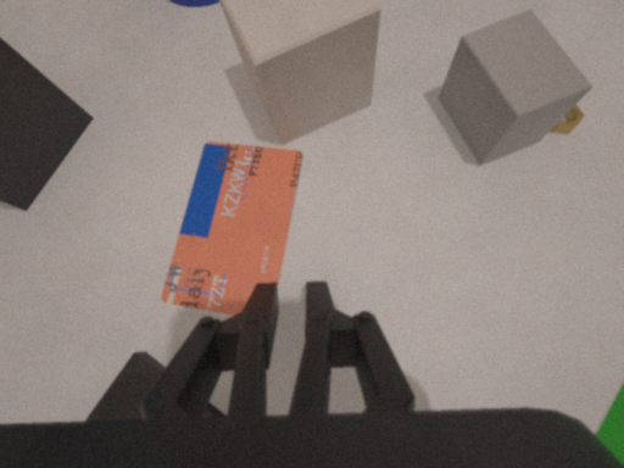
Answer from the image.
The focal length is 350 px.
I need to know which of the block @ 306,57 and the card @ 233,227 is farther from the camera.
The card is further.
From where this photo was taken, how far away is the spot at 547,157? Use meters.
It's roughly 0.165 m from the lens.
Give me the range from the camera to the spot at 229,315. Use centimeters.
15.8 cm, roughly.
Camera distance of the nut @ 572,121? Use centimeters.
The camera is 16.6 cm from the nut @ 572,121.
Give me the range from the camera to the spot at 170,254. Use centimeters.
Its depth is about 17.0 cm.
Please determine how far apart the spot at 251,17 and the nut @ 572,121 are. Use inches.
Close to 6.1 in.
